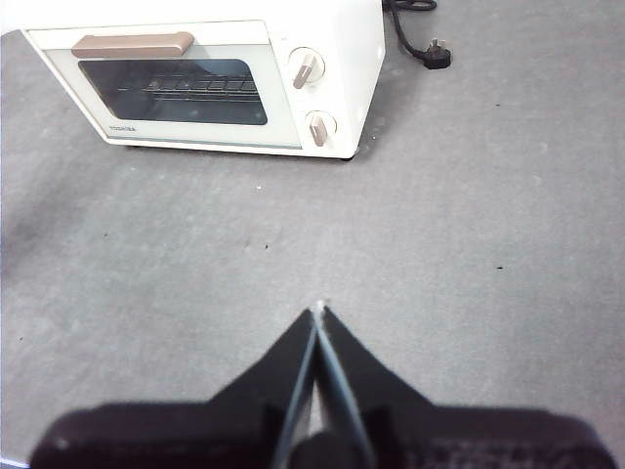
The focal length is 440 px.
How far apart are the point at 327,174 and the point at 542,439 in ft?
1.670

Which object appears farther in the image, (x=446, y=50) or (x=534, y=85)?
(x=446, y=50)

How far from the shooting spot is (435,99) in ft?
1.964

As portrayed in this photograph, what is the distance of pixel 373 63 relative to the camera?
56.3cm

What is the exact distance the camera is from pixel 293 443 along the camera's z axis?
8.9 cm

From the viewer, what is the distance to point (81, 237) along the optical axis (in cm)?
56.2

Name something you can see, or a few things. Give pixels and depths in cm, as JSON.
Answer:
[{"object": "oven", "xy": [211, 77], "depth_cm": 48.3}]

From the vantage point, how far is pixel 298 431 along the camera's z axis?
96mm

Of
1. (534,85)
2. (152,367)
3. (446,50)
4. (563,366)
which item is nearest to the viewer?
(563,366)

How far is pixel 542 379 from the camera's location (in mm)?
372

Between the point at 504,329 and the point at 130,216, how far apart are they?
0.458 meters

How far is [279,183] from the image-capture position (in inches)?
21.96

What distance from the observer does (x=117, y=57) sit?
45.2cm

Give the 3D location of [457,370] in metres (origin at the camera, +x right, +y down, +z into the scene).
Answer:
(0.121, 0.121, 0.389)

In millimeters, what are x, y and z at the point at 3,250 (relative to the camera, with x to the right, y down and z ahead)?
(-411, 23, 573)

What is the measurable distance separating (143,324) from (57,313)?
0.111 m

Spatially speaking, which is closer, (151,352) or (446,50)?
(151,352)

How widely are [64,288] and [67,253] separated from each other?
2.10 inches
